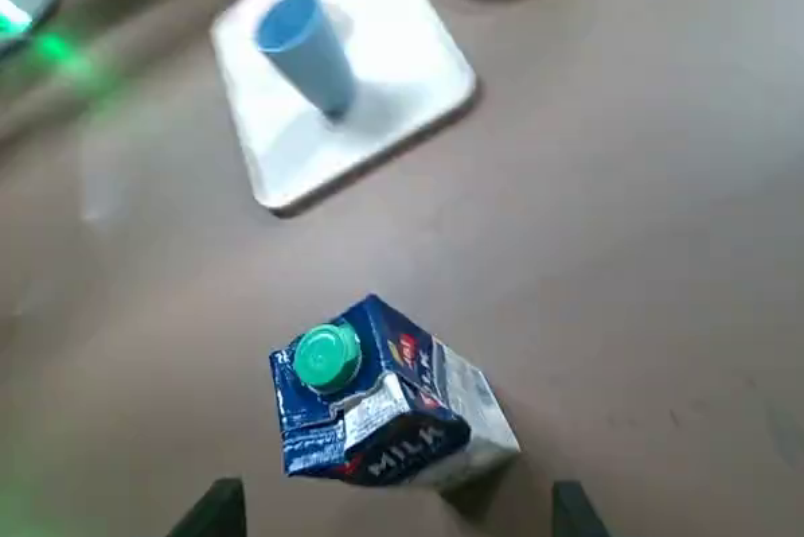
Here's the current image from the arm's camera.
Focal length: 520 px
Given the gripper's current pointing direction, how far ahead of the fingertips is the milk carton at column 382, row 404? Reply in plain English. Projected onto the approach axis, the distance from the fingertips to the milk carton at column 382, row 404 comes to 7.4 centimeters.
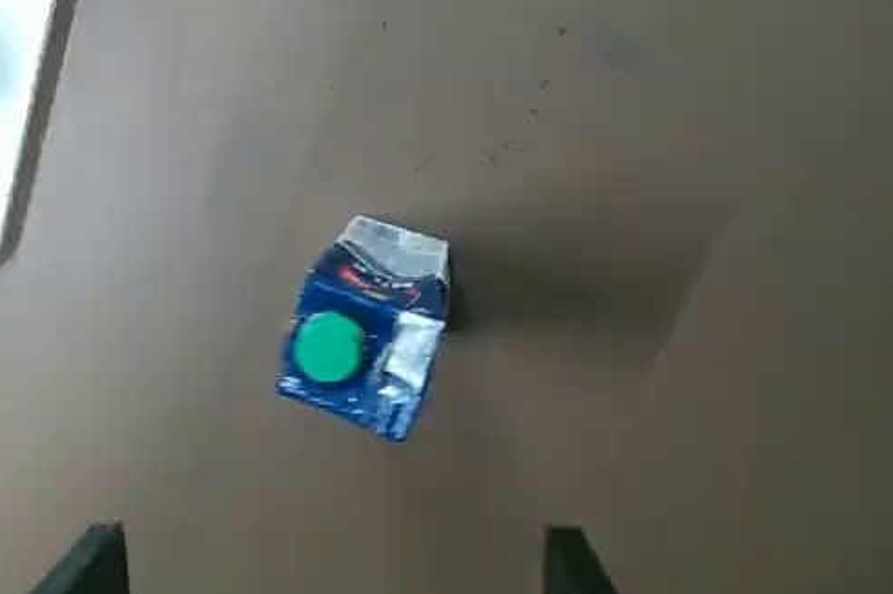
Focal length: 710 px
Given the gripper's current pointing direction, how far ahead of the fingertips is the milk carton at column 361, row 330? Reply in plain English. Projected onto the approach axis, the distance from the fingertips to the milk carton at column 361, row 330 comes to 18.9 centimeters.
